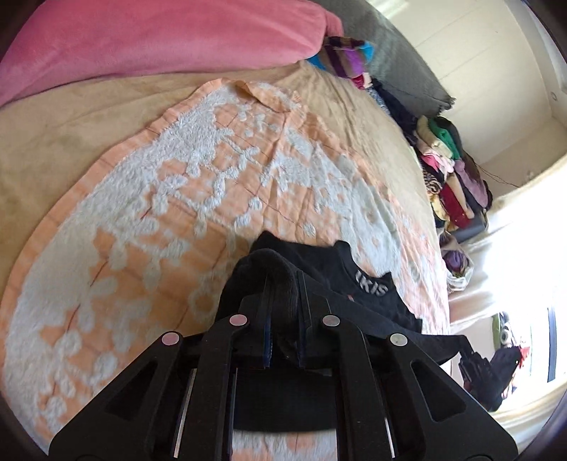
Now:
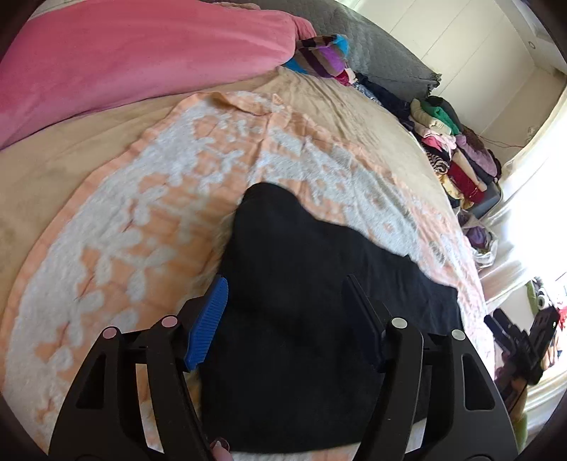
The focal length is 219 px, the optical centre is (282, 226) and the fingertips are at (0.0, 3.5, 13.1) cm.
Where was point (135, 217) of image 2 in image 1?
[154, 205]
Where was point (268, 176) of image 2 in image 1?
[279, 179]
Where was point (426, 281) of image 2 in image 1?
[396, 296]
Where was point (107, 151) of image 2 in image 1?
[127, 126]
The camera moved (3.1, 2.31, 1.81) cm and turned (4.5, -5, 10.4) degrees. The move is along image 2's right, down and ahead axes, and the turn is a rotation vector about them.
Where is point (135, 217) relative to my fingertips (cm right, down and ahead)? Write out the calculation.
In image 1: (154, 205)
Lens distortion: too large to triangulate
Estimated depth ≈ 16.5 cm
Right of the camera ≈ -13.3 cm
Down from the camera ≈ -0.8 cm
Offset = (right, down, depth) - fingertips = (-13.3, -0.8, 16.5) - (0.0, 3.5, 13.1) = (-13.3, -4.3, 3.4) cm
Is that point where the fingertips would close? no
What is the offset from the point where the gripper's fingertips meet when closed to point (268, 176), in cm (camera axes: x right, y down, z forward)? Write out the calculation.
In image 1: (279, 179)
Lens distortion: small
With the camera's turn undone = (279, 179) rotated by (-4.5, 5, -10.4) degrees = (291, 196)
Disparity in x = 291 - 268 = 23 px
Pixels from centre = 291 - 282 = 9 px
Depth = (focal length · move right - pixels from centre · move ahead) / disparity = (219 · 3.1 - 9 · 1.81) / 23 = (678.9 - 16.29) / 23 = 662.61 / 23 = 28.8 cm
Right of the camera ≈ -2.0 cm
Down from the camera ≈ -6.6 cm
Offset = (right, down, depth) - fingertips = (-2.0, -6.6, 28.8) - (0.0, 3.5, 13.1) = (-2.0, -10.1, 15.7) cm
Is that point where the fingertips would close? no
